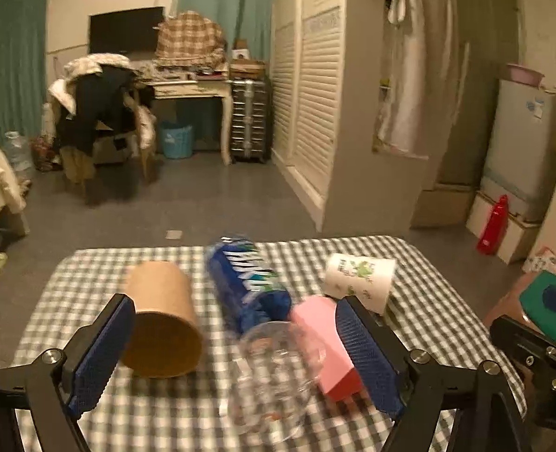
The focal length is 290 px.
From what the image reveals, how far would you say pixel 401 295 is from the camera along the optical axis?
0.373m

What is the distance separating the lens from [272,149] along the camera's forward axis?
252.8 cm

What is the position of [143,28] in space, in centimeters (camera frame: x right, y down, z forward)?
(-113.9, -181.0, 191.0)

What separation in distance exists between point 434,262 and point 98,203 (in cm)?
205.8

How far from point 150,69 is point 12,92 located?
1779mm

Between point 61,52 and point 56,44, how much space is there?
0.128m

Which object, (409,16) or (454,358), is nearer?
(454,358)

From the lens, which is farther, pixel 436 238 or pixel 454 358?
pixel 436 238

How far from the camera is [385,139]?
128.8cm

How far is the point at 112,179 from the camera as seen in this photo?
1918mm

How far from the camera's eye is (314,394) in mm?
236

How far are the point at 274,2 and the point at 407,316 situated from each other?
9.116 ft

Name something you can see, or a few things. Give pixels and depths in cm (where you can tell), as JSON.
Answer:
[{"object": "brown paper cup", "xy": [164, 327], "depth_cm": 26.9}, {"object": "clear glass cup", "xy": [275, 376]}, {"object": "pink cup", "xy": [331, 348]}, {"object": "white cup", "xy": [360, 281], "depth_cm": 31.6}]

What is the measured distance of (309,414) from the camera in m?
0.216

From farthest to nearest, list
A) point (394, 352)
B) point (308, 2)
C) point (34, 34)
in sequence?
point (34, 34)
point (308, 2)
point (394, 352)

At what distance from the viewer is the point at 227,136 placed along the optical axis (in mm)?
2255

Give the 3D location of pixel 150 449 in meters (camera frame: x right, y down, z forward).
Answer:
(-0.094, 0.183, 0.160)

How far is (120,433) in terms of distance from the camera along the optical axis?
0.165 meters
